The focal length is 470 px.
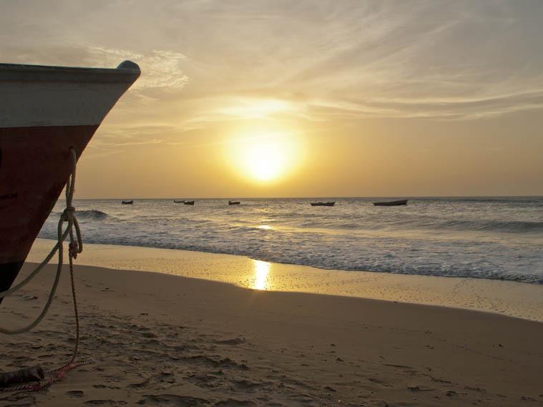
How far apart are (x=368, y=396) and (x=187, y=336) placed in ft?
7.22

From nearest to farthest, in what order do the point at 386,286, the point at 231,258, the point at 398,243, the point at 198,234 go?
the point at 386,286
the point at 231,258
the point at 398,243
the point at 198,234

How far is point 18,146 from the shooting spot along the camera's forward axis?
279 centimetres

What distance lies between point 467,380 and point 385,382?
32.0 inches

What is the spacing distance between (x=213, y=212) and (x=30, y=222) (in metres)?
46.8

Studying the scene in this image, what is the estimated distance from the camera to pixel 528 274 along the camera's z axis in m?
9.94

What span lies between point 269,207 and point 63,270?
2209 inches

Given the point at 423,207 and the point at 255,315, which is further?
the point at 423,207

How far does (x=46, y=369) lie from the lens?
3.87m

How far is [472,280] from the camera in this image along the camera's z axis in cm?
961

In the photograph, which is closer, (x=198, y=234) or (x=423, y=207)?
(x=198, y=234)

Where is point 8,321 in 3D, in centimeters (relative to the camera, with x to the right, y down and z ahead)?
(-302, 136, 527)

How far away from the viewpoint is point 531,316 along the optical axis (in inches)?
264

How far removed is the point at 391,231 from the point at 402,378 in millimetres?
19345

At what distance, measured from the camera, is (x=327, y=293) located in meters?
8.12

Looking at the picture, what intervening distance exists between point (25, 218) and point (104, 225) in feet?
80.5

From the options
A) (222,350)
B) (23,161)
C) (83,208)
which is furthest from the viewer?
(83,208)

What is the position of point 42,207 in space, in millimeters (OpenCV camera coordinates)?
(-1539, 24, 3090)

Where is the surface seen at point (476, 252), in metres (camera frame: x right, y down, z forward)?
(5.83, 1.41, 13.44)

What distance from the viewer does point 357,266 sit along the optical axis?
11.3 meters

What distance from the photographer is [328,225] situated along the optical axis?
2754 centimetres

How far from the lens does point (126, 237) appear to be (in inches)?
724

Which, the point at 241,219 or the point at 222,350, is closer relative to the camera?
the point at 222,350
